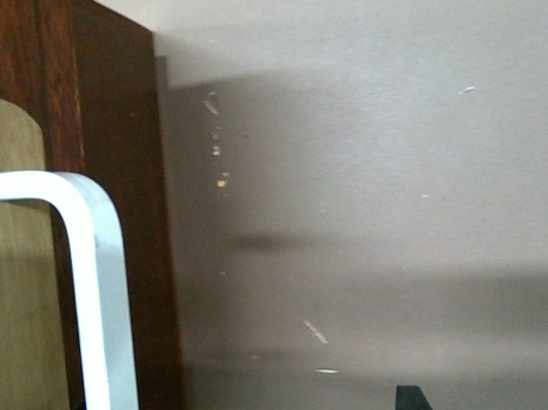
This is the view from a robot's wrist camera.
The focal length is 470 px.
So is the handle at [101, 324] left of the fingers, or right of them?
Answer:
left
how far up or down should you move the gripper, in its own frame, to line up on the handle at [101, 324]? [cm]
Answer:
up by 3.9 centimetres
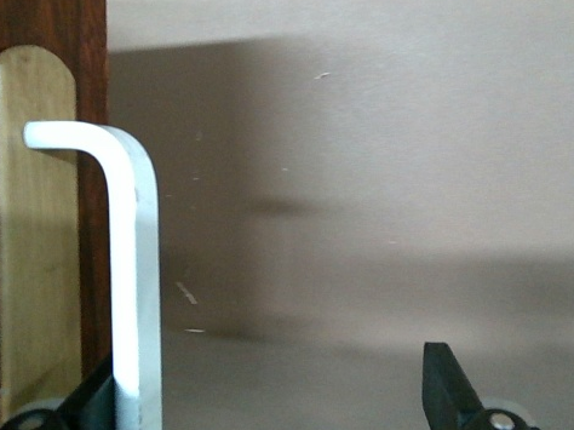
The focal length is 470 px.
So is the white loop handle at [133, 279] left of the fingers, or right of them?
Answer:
left
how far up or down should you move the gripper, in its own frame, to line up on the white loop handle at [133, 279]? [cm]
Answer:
up by 4.0 centimetres
